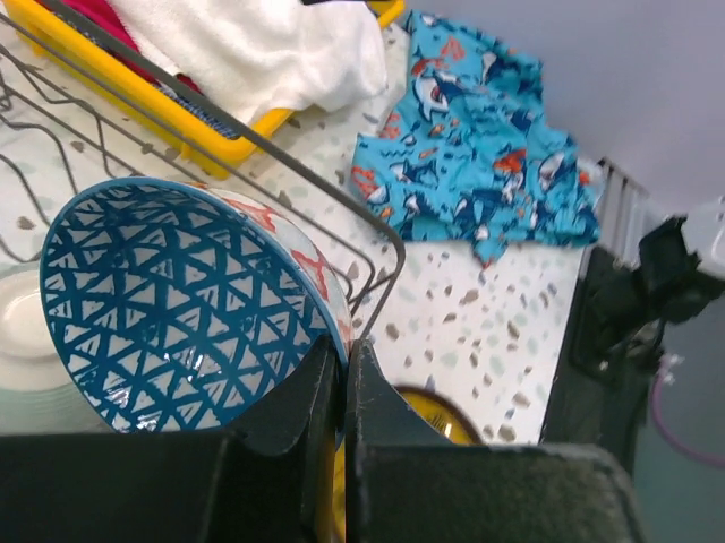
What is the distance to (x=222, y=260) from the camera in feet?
0.545

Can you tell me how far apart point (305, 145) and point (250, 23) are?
0.128m

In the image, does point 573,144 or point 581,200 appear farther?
point 573,144

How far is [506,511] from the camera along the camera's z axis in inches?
1.19

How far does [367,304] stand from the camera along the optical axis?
16.44 inches

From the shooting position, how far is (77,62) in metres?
0.372

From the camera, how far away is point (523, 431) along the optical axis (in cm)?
42.4

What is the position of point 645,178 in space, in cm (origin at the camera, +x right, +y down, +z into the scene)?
(44.7, -15.7, 70.9)

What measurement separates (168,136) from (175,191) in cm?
31.8

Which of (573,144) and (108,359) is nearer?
(108,359)

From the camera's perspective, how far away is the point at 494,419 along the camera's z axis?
41.7cm

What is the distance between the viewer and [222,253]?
0.165m

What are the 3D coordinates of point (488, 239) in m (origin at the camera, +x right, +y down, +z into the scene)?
(0.135, -0.041, 0.499)

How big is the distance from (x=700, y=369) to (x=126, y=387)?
2.202 feet

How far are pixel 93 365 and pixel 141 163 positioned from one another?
0.921 feet

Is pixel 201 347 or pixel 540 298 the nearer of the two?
pixel 201 347

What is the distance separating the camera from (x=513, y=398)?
43.7cm

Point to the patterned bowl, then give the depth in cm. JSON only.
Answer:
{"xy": [170, 306], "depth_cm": 17.2}
